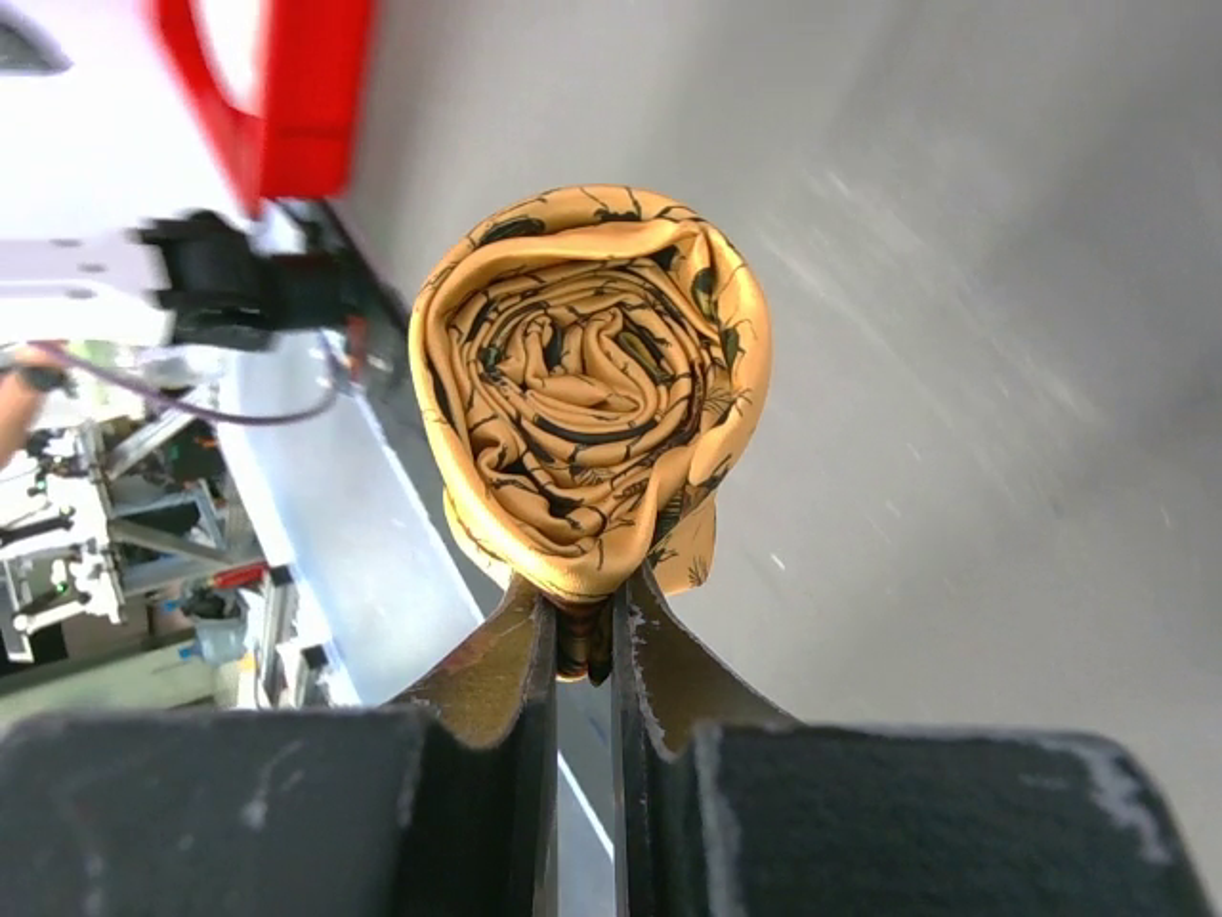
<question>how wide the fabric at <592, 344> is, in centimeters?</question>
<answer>Approx. 5.6 centimeters</answer>
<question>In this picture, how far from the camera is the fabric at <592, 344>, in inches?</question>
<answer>Approx. 5.1 inches</answer>
